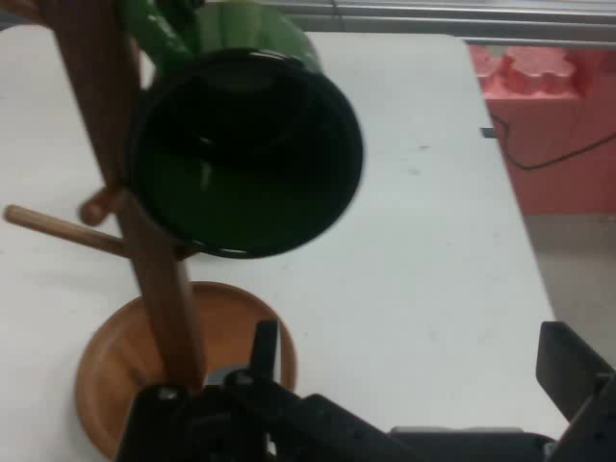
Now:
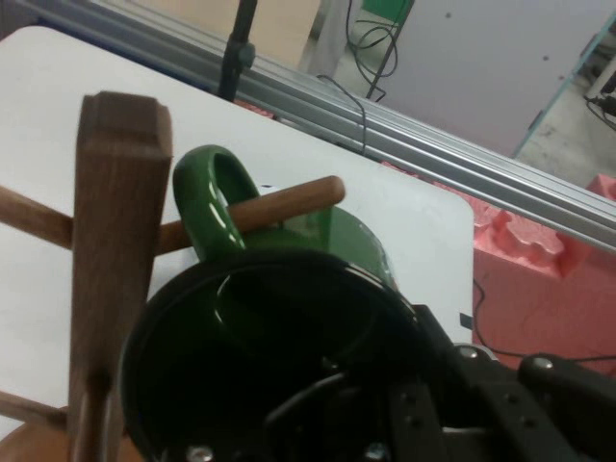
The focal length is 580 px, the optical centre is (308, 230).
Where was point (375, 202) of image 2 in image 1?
[369, 66]
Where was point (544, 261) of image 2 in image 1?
[560, 87]
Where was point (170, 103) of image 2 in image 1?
hidden
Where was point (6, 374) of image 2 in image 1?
[98, 292]
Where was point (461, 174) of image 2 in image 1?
[447, 26]
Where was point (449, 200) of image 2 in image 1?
[439, 42]
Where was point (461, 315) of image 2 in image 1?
[482, 129]
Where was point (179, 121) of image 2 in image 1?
hidden
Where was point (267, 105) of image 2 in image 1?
hidden
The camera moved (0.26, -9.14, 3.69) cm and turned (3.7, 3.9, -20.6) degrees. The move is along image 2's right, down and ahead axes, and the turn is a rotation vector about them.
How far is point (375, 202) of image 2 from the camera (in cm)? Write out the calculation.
Same point in image 1: (369, 66)
Lens distortion: small
With the camera's turn undone = (369, 66) rotated by (-3.7, -3.9, 20.6) degrees = (375, 130)
Disparity in y = 130 − 202 = -72 px
Pixels from centre = 130 − 230 = -100 px
Depth = (focal length × move down − pixels from centre × move ahead) / disparity = (580 × (-9.14) − (-100) × 3.69) / (-72) = (-5301.2 − (-369)) / (-72) = -4932.2 / (-72) = 68.5 cm
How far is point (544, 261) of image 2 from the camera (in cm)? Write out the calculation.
Same point in image 1: (560, 87)
Lens distortion: small
With the camera's turn undone = (560, 87) rotated by (-3.7, -3.9, 20.6) degrees = (539, 216)
Disparity in y = 216 − 261 = -45 px
Pixels from centre = 216 − 230 = -14 px
Depth = (focal length × move down − pixels from centre × move ahead) / disparity = (580 × (-9.14) − (-14) × 3.69) / (-45) = (-5301.2 − (-51.66)) / (-45) = -5249.54 / (-45) = 116.7 cm
